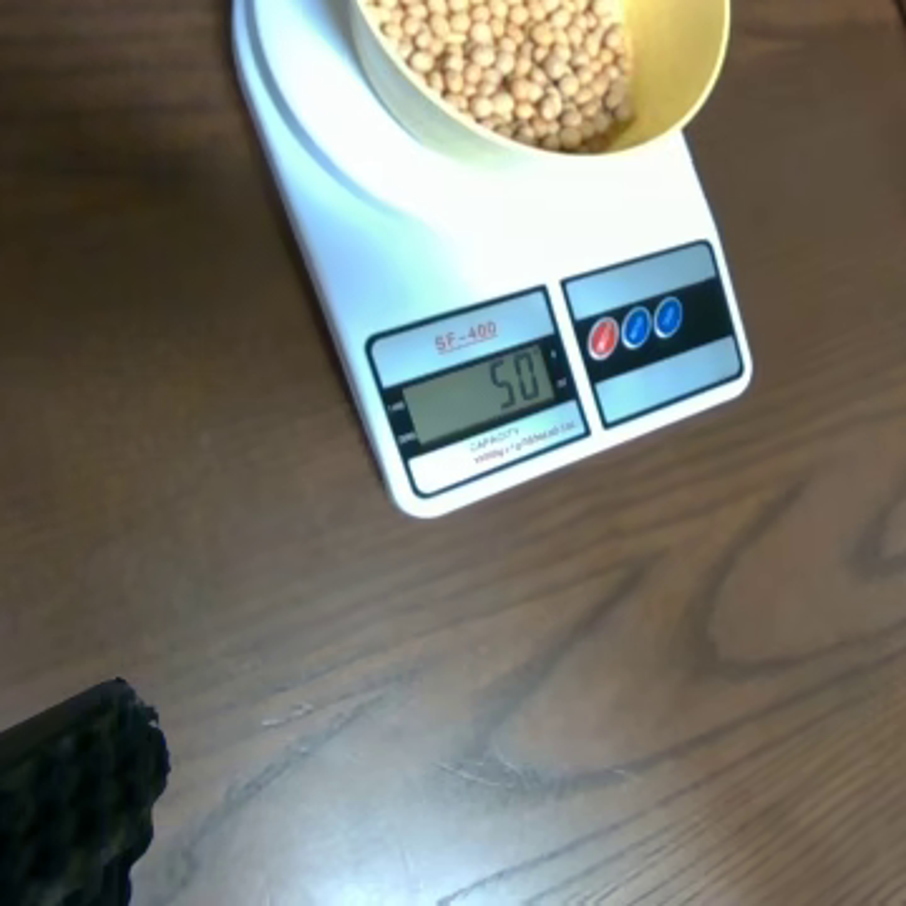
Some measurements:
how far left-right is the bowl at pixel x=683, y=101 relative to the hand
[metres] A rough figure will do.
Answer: For the bowl at pixel x=683, y=101: 0.04 metres to the right.
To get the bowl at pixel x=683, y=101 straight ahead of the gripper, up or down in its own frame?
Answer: To aim directly at the bowl at pixel x=683, y=101, the end effector must shift, in its own frame, up.
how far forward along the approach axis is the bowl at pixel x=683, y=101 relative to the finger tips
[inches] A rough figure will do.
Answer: About 8 inches.
